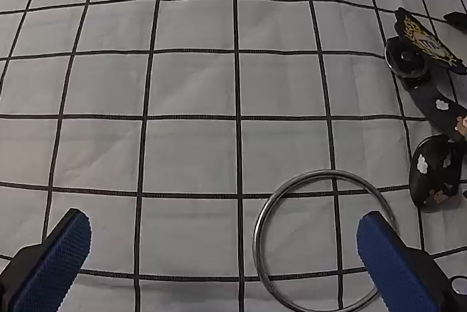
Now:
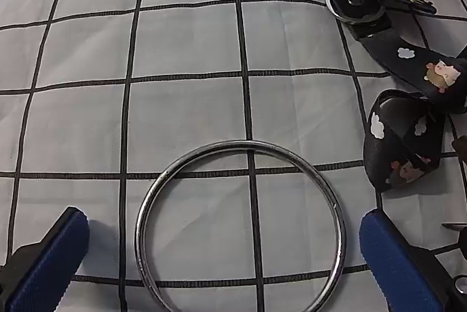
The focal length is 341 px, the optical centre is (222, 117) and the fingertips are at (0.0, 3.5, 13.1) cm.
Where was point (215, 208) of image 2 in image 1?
[310, 220]
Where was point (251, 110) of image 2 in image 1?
[334, 147]
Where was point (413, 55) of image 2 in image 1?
[447, 108]
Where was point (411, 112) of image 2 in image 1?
[441, 150]
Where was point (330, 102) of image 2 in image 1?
[388, 141]
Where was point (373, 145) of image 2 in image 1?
[416, 175]
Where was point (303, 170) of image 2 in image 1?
[370, 192]
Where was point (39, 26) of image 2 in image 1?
[141, 55]
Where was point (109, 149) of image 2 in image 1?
[227, 174]
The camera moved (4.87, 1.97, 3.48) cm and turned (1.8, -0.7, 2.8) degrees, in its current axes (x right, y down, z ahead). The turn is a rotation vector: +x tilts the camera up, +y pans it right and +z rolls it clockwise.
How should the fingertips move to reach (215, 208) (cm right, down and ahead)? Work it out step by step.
In image 1: (310, 220)
Lens distortion: small
With the camera's turn undone = (310, 220) rotated by (-1.8, 0.7, -2.8) degrees = (321, 228)
Parallax in x = 321 − 215 = 106 px
Pixels from centre = 321 − 222 = 99 px
Depth = (focal length × move right − pixels from centre × move ahead) / parallax = (341 × 4.87 − 99 × 3.48) / 106 = (1660.67 − 344.52) / 106 = 1316.15 / 106 = 12.4 cm
Right of the camera = (x − centre x) × depth / focal length = (215 − 222) × 12.4 / 341 = -0.3 cm
Down from the camera = (y − centre y) × depth / focal length = (208 − 117) × 12.4 / 341 = 3.3 cm
From the fingertips = (right, down, depth) − fingertips = (-0.3, 3.3, 12.4) − (0.0, 3.5, 13.1) = (-0.3, -0.2, -0.7) cm
Between the fingers? yes
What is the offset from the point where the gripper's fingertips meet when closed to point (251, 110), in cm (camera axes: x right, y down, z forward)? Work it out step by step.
In image 1: (334, 147)
Lens distortion: small
With the camera's turn undone = (334, 147) rotated by (-1.8, 0.7, -2.8) degrees = (341, 152)
Parallax in x = 341 − 251 = 90 px
Pixels from centre = 341 − 222 = 119 px
Depth = (focal length × move right − pixels from centre × move ahead) / parallax = (341 × 4.87 − 119 × 3.48) / 90 = (1660.67 − 414.12) / 90 = 1246.55 / 90 = 13.9 cm
Right of the camera = (x − centre x) × depth / focal length = (251 − 222) × 13.9 / 341 = 1.2 cm
Down from the camera = (y − centre y) × depth / focal length = (110 − 117) × 13.9 / 341 = -0.3 cm
From the fingertips = (right, down, depth) − fingertips = (1.2, -0.3, 13.9) − (0.0, 3.5, 13.1) = (1.2, -3.8, 0.8) cm
Between the fingers? no
